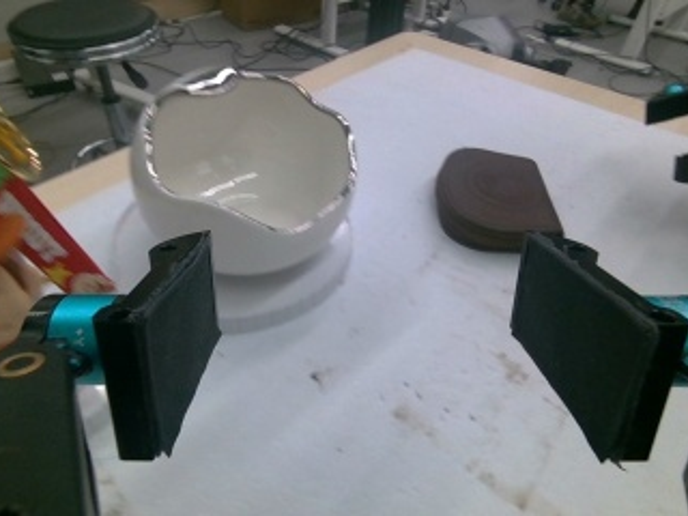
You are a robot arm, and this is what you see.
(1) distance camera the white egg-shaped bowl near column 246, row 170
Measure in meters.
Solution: 0.33
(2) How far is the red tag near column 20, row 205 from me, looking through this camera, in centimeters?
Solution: 17
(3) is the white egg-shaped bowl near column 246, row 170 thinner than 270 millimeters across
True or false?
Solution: true
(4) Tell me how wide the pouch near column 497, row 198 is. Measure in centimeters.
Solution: 8
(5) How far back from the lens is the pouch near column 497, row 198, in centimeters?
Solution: 35
